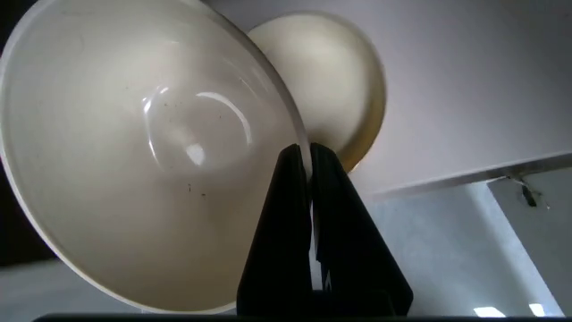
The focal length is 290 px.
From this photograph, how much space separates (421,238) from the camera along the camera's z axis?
22.07 inches

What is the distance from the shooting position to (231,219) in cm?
17.6

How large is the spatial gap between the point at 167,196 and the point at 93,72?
0.082m

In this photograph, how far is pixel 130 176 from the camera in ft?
0.601

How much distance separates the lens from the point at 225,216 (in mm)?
178

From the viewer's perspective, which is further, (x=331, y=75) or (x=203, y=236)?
(x=331, y=75)

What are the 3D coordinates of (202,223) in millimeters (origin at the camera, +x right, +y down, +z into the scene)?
(-51, 38, 181)

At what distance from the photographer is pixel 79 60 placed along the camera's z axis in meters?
0.154

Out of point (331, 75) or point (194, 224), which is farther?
point (331, 75)

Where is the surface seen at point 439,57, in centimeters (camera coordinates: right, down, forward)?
(12.3, -8.3, 23.2)

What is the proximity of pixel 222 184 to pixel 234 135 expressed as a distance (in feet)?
0.103

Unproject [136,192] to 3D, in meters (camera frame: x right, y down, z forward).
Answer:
(-0.094, 0.020, 0.184)

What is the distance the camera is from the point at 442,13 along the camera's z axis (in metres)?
0.236

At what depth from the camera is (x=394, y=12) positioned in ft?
0.823

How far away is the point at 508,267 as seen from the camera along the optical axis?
19.89 inches

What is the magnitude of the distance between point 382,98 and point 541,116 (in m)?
0.107

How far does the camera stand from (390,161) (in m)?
0.233

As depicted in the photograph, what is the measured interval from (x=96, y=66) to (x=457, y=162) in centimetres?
24.4

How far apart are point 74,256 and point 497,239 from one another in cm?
61.1

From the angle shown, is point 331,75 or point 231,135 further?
point 331,75

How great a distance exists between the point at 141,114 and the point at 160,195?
52mm
